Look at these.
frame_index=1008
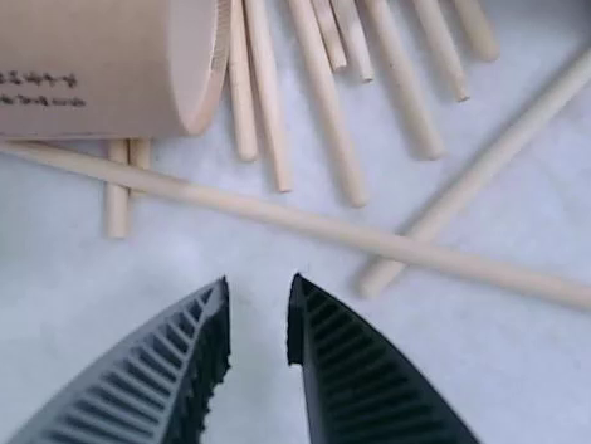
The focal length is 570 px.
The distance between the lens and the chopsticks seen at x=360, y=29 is 17.2 centimeters.
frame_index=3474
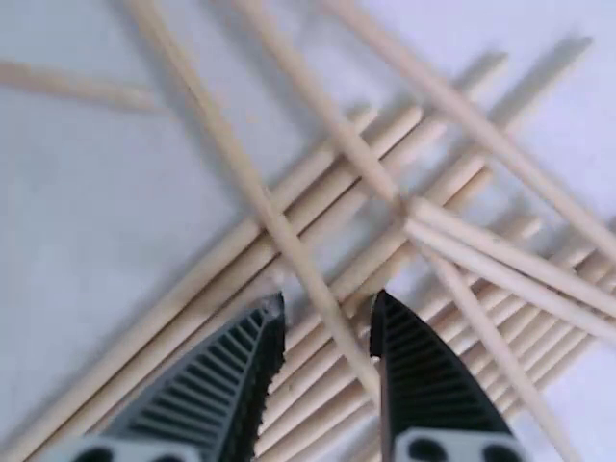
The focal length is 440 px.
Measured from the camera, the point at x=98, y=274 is 13.2 centimeters away.
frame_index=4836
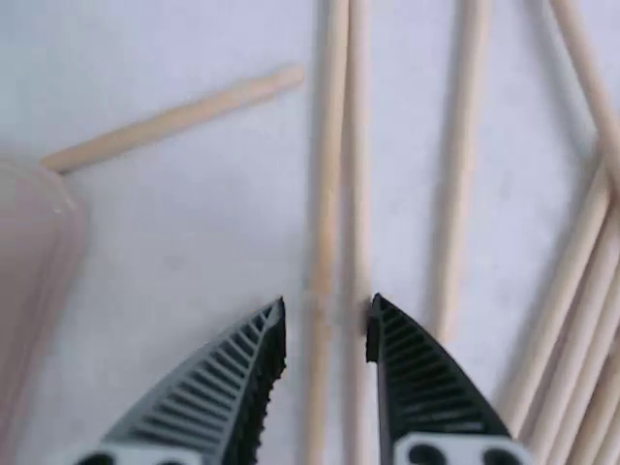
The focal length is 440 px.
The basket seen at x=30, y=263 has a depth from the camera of 13.3 centimeters.
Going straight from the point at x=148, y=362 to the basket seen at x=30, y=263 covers 4.7 centimeters.
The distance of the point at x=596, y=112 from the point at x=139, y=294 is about 14.7 centimeters.
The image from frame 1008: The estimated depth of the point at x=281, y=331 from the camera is 17.7 centimeters.
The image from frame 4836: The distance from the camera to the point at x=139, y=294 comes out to 13.8 centimeters.
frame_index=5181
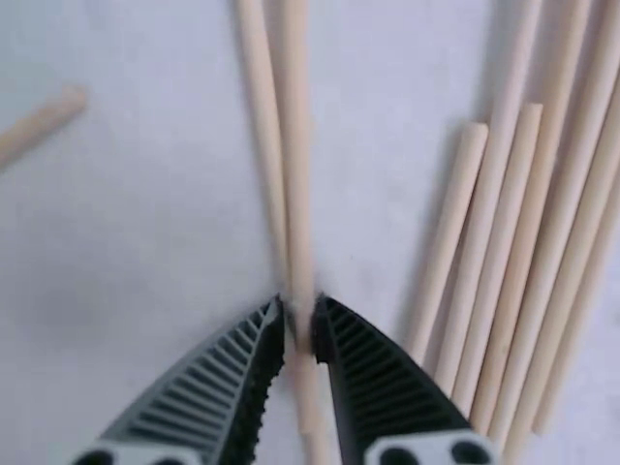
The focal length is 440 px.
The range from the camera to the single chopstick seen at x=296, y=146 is 10.7 centimeters.
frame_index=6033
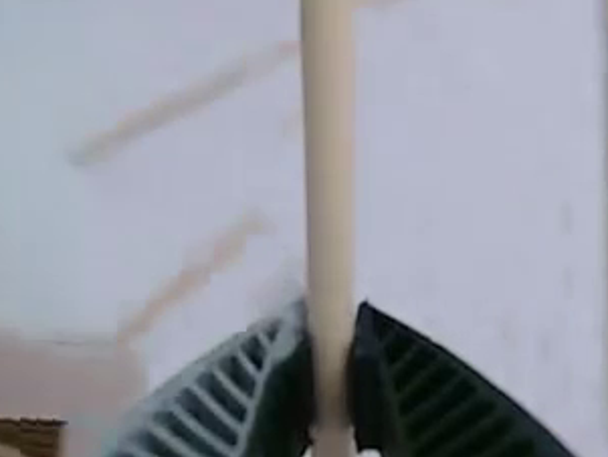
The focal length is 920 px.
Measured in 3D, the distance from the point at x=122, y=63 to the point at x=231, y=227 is 7.7 centimeters.
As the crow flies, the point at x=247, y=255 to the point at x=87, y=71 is 9.6 centimeters.
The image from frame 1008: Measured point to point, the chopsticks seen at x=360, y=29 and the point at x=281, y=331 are 9.5 centimeters apart.
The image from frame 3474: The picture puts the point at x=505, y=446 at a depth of 7.4 centimeters.
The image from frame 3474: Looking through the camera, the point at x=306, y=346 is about 14.6 centimeters away.
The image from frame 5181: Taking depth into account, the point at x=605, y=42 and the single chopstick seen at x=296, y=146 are 7.4 centimeters apart.
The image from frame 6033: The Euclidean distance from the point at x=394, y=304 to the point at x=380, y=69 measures 8.6 centimeters.
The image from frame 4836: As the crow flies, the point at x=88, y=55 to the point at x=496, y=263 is 13.7 centimeters.
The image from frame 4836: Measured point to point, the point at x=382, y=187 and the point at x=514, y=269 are 5.0 centimeters apart.
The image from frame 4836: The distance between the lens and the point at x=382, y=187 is 13.5 centimeters.
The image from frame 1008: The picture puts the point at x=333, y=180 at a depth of 17.9 centimeters.
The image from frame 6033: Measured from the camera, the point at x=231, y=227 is 34.3 centimeters away.
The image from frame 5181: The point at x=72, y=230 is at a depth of 11.5 centimeters.
